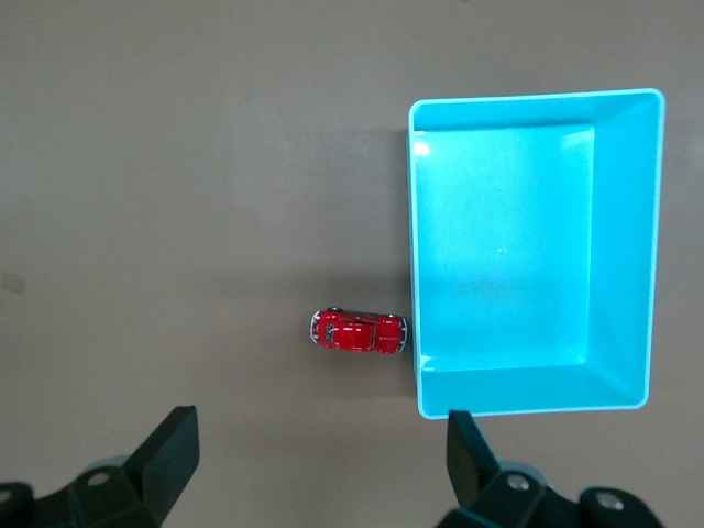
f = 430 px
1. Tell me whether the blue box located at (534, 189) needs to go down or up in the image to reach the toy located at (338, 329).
down
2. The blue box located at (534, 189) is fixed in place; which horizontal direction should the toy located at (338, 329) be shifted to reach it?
right
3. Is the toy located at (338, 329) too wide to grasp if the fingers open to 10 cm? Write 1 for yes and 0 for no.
0
